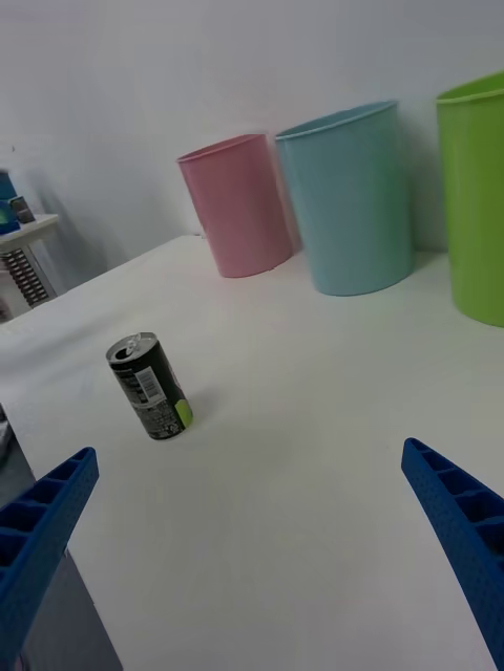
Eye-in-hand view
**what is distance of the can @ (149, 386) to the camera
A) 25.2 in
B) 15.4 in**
B) 15.4 in

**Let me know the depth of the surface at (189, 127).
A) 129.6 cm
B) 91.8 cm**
B) 91.8 cm

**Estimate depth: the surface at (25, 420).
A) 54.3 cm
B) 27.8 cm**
A) 54.3 cm

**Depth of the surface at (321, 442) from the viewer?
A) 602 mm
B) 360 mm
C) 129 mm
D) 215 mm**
B) 360 mm

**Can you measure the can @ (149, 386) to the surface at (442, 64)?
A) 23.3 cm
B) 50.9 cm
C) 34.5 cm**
B) 50.9 cm

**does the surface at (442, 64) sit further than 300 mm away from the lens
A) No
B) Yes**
B) Yes

